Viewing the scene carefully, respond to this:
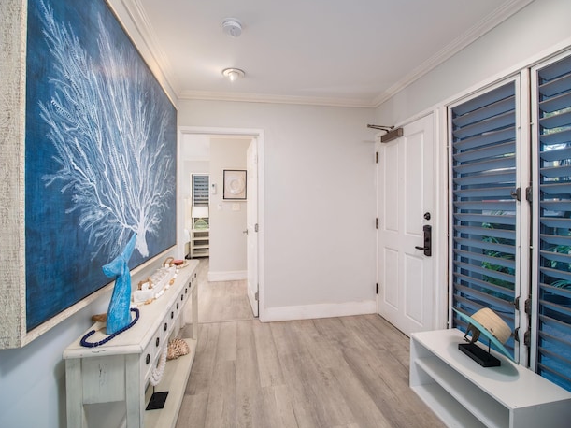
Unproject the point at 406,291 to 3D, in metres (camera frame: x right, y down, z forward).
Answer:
(1.18, 0.76, 2.60)

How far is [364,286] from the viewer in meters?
3.13

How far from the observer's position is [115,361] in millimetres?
958

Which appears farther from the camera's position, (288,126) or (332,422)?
(288,126)

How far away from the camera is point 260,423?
1548mm

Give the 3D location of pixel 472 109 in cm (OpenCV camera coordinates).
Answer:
(135, -75, 192)

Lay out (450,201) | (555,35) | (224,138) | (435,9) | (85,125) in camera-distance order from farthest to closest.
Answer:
(224,138), (450,201), (435,9), (555,35), (85,125)

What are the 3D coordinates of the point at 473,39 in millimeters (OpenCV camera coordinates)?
(1309, -1214, 1851)

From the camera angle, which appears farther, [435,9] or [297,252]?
[297,252]

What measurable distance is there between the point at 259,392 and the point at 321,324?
46.5 inches

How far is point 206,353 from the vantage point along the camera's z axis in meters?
2.28

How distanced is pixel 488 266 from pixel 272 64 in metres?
2.26

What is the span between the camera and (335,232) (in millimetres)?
3084

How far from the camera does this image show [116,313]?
3.37 ft

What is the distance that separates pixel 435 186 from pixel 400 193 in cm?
48

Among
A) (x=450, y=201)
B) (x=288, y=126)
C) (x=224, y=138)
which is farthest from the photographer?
(x=224, y=138)

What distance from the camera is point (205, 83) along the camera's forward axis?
2629 mm

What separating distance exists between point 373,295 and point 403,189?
1.32 metres

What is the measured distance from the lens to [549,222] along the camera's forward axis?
1414 mm

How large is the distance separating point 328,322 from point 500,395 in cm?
177

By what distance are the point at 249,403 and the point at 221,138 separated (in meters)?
3.98

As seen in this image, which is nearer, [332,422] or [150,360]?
[150,360]

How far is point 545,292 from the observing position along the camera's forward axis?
1.46 meters
